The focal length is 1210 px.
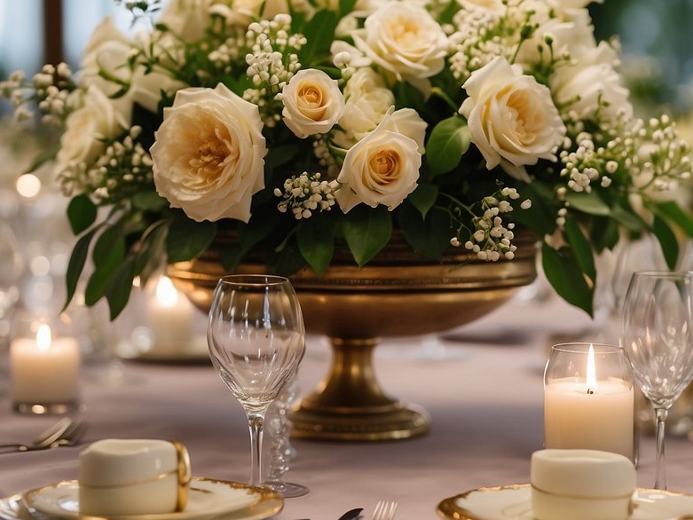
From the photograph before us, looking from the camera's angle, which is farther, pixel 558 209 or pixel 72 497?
pixel 558 209

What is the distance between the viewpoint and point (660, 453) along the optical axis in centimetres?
140

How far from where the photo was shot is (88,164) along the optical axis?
177 cm

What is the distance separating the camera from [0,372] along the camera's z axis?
2.24m

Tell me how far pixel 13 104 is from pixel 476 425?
2.83 feet

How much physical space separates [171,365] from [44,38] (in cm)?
817

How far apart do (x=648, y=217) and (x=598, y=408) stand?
0.68m

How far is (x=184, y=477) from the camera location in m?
1.22

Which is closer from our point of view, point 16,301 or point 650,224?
point 650,224

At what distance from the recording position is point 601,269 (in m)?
1.90

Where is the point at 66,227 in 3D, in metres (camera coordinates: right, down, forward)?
(-0.72, -0.08, 3.16)

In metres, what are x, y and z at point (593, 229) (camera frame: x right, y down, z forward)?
(0.36, -0.04, 1.76)

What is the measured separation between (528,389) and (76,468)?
2.95 feet

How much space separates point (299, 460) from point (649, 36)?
470 inches

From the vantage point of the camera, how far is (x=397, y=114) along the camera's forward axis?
1.55 meters

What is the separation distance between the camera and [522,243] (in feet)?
5.65

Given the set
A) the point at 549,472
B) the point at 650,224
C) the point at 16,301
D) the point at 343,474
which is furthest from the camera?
the point at 16,301

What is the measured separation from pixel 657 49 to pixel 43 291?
10333mm

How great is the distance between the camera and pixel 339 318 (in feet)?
5.57

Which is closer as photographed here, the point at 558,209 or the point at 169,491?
the point at 169,491

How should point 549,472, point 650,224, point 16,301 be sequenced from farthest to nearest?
point 16,301, point 650,224, point 549,472

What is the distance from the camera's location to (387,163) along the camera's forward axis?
1.53m

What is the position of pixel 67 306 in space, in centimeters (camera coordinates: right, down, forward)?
(-46, 8, 204)
